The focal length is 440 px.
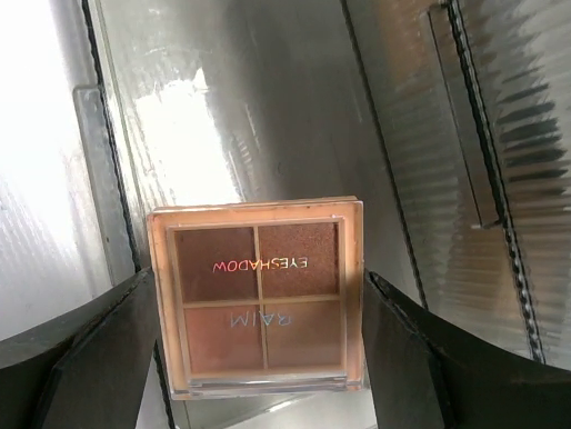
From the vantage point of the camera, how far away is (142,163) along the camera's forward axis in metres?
0.196

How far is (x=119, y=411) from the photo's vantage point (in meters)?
0.108

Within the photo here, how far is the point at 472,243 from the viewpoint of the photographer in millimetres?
148

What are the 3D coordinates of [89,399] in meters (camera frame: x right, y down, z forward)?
(-0.042, 0.040, 0.091)

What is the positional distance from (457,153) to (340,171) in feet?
0.315

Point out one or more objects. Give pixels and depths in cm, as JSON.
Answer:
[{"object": "peach four-pan eyeshadow palette", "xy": [257, 299], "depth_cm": 14.3}]

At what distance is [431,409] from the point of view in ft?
0.266

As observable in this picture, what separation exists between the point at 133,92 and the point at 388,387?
6.37 inches

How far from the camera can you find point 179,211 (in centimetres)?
13.7

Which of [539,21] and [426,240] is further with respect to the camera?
[426,240]

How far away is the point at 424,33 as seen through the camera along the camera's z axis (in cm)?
13.7

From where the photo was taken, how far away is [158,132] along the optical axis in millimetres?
200

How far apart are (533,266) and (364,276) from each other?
0.164 feet

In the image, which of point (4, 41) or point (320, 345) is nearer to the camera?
point (320, 345)

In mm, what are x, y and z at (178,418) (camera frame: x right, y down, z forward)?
(-49, 94, 195)

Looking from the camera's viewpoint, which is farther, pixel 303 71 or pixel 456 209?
pixel 303 71

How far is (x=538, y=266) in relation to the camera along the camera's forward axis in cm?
12.6

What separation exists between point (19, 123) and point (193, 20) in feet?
0.300
